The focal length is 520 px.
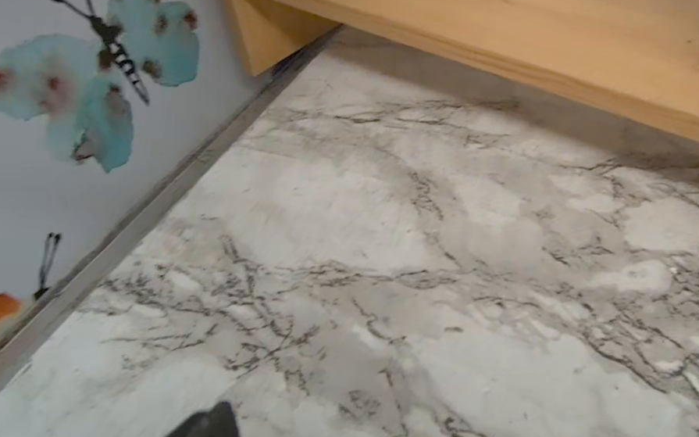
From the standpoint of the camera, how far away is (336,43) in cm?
42.3

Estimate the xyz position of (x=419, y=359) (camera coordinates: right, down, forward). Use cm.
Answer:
(3.2, 5.5, 23.2)

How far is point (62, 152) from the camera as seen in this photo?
374 millimetres

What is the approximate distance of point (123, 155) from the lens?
1.335ft

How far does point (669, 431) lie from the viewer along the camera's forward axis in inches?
7.55

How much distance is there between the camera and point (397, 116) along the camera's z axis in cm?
35.1

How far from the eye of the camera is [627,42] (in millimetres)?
237

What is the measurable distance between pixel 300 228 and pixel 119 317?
84 millimetres

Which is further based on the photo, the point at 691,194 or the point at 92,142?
the point at 92,142

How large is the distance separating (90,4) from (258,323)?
23.5cm

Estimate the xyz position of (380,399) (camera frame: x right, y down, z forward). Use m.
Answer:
(0.016, 0.066, 0.224)

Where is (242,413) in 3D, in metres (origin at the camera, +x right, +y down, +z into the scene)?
(-0.037, 0.069, 0.232)

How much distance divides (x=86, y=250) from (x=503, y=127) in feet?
0.775

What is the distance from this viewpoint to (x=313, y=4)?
1.022 feet

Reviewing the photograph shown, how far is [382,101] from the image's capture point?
0.364m

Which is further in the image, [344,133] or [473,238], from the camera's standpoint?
[344,133]

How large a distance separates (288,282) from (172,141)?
0.216 metres

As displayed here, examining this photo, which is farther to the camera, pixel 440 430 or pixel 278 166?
pixel 278 166

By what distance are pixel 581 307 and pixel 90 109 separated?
0.325 m

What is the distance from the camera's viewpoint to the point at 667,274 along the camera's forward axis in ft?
0.772

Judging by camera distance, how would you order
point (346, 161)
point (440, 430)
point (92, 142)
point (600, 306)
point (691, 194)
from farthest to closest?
point (92, 142) > point (346, 161) > point (691, 194) > point (600, 306) > point (440, 430)

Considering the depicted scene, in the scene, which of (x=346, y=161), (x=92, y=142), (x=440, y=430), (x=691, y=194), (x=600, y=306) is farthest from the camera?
(x=92, y=142)

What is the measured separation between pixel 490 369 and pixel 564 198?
0.107 m
